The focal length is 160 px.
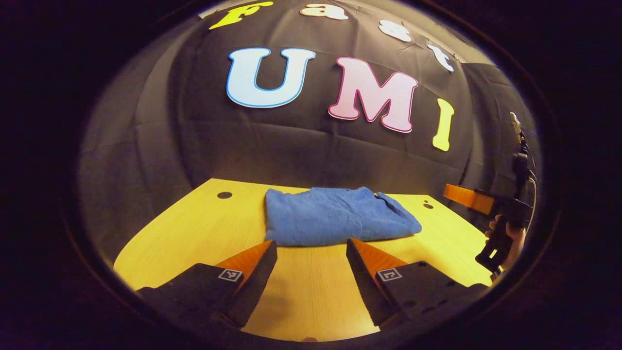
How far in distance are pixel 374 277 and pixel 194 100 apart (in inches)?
30.19

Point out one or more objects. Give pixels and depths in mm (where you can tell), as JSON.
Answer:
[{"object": "wooden table", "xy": [194, 228], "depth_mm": 288}, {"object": "blue knit garment", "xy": [336, 216]}]

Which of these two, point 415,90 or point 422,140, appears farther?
point 422,140

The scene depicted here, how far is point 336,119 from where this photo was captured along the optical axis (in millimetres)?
495

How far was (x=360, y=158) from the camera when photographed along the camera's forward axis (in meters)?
0.56

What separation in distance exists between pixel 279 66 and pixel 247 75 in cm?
12.1

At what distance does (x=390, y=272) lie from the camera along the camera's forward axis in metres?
0.07

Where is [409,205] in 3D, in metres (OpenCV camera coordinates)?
(0.411, 0.126, 0.547)

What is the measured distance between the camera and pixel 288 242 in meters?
0.29

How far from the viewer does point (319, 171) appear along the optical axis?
584 millimetres

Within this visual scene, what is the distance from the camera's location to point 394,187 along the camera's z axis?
633mm

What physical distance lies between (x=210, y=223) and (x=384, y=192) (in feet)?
2.21

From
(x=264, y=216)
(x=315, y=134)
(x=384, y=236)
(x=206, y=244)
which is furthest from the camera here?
(x=315, y=134)

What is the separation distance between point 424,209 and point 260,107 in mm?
783

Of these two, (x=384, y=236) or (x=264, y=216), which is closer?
(x=384, y=236)

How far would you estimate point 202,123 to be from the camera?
480mm

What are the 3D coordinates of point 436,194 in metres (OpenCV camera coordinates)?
(0.718, 0.104, 0.671)

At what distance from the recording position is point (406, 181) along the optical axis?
619mm
